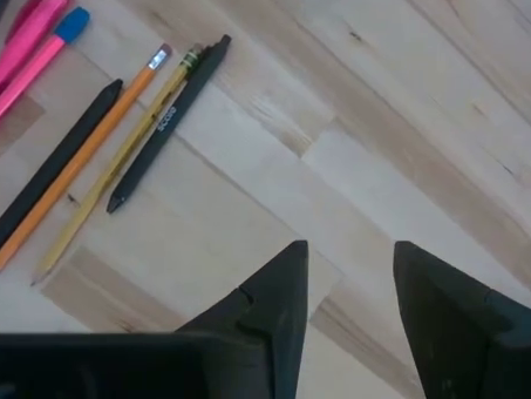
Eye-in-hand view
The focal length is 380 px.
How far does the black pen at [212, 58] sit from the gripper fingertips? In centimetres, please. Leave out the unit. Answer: 20.9
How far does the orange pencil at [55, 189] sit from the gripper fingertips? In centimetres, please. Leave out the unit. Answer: 22.4
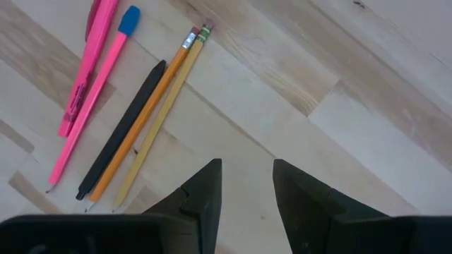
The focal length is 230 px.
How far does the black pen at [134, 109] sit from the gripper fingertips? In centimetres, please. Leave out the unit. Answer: 13.3
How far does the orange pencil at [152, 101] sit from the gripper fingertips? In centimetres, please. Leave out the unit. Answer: 12.5
